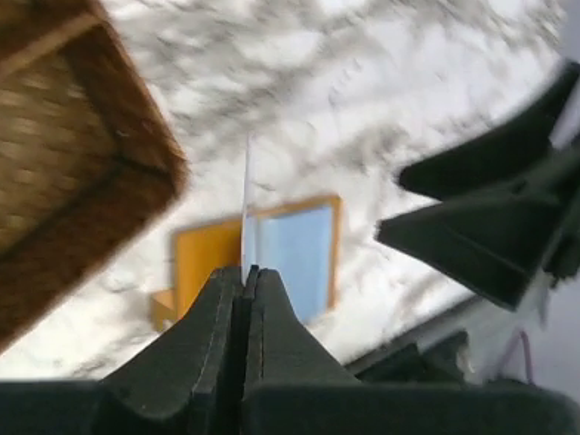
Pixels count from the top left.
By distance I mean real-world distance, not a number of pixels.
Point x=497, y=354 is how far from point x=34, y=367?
Approx. 612 millimeters
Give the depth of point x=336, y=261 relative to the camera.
Approx. 505 millimeters
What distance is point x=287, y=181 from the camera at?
Approx. 448 millimeters
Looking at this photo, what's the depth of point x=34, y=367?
Approx. 343 millimeters
